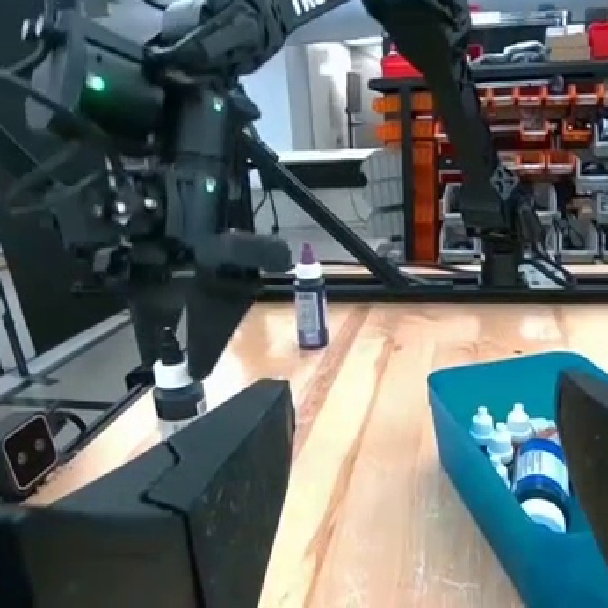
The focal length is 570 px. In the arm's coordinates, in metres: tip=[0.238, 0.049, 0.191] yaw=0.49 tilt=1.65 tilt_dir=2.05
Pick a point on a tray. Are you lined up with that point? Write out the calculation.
Tray: at (554, 564)
Where the gripper would land if it went straight down: below the image
Error right in the image ≈ 0.067 m
Error up in the image ≈ 0.124 m
Image right, in the arm's axes = (cos(yaw), sin(yaw)) = (cos(0.49), sin(0.49)) = (0.882, 0.471)
Image up, in the arm's axes = (-sin(yaw), cos(yaw)) = (-0.471, 0.882)
Move = error right · image right + error up · image up = 0.067 · (0.882, 0.471) + 0.124 · (-0.471, 0.882) = (0.001, 0.141) m
Goal = tip + move = (0.238, 0.049) + (0.001, 0.141) = (0.239, 0.190) m
Distance to move = √(0.001² + 0.141²) = 0.141 m
Lined up (within 0.02 m)? 0.141 ≥ 0.02, so no
